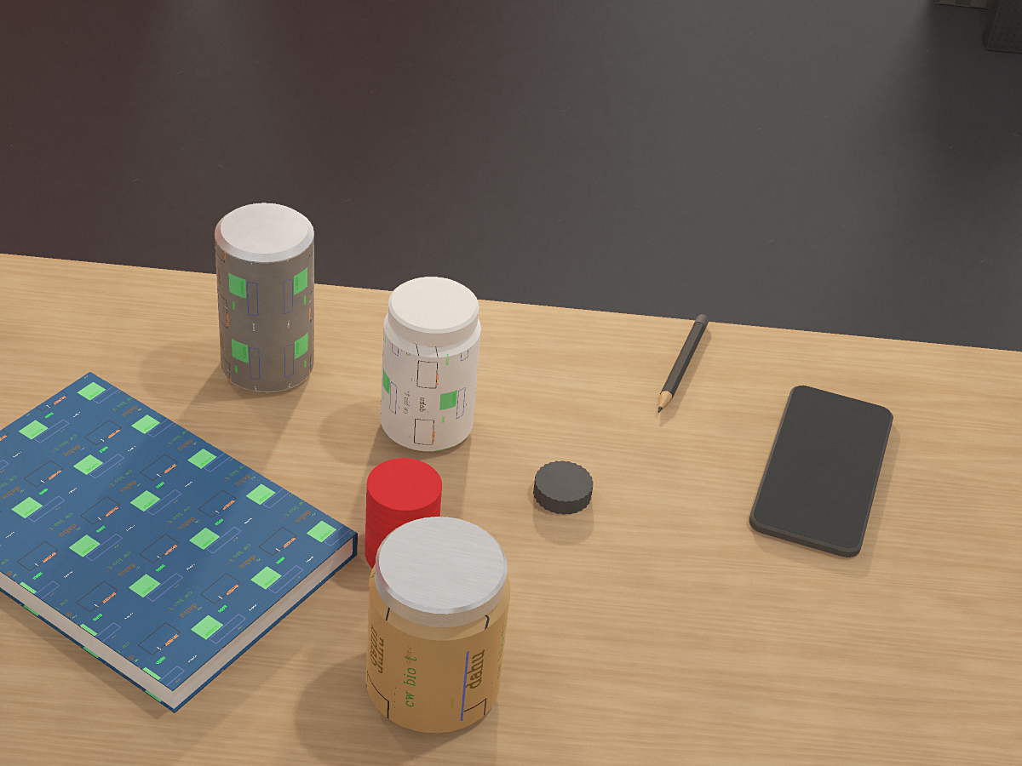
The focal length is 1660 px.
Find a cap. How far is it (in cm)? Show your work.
Location: (563, 487)
Endpoints: (534, 484), (591, 491)
Size in the image = √((591 - 534)² + (491 - 484)²) = 57 px
Actual size ≈ 3.8 cm
Depth = focal length × actual size / size in the image = 1660 × 3.8 / 57 = 110.7 cm
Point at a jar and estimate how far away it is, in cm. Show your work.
Location: (430, 363)
Endpoints: (427, 451), (434, 277)
Size in the image = √((434 - 427)² + (451 - 277)²) = 174 px
Actual size ≈ 11.9 cm
Depth = focal length × actual size / size in the image = 1660 × 11.9 / 174 = 113.5 cm
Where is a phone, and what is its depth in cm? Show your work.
Location: (823, 471)
Endpoints: (770, 455), (877, 485)
Size in the image = √((877 - 770)² + (485 - 455)²) = 111 px
Actual size ≈ 7.5 cm
Depth = focal length × actual size / size in the image = 1660 × 7.5 / 111 = 112.2 cm
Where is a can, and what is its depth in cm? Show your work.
Location: (266, 297)
Endpoints: (264, 203), (264, 392)
Size in the image = 392 - 203 = 189 px
Actual size ≈ 13.3 cm
Depth = focal length × actual size / size in the image = 1660 × 13.3 / 189 = 116.8 cm
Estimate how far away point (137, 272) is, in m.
1.266
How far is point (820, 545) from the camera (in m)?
1.093
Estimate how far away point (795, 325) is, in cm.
270.7
